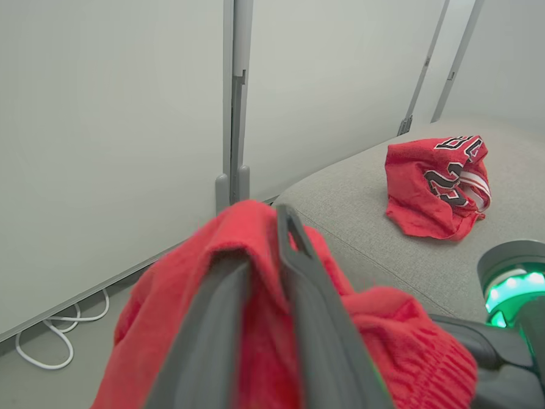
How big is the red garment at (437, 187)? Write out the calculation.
Physical span ≈ 15.2 cm
Endpoints: (435, 138), (440, 238)
Span in pixels = √((440 - 435)² + (238 - 138)²) = 100 px
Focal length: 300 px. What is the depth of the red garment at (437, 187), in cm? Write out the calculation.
Distance from the camera = focal length · physical span / span in pixels = 300 · 15.2 / 100 = 45.6 cm
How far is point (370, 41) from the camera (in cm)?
98.3
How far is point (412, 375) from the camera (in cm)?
9.0
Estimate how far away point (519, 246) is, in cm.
15.4
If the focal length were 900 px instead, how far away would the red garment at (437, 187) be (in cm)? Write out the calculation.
Distance from the camera = focal length · physical span / span in pixels = 900 · 15.2 / 100 = 136.8 cm
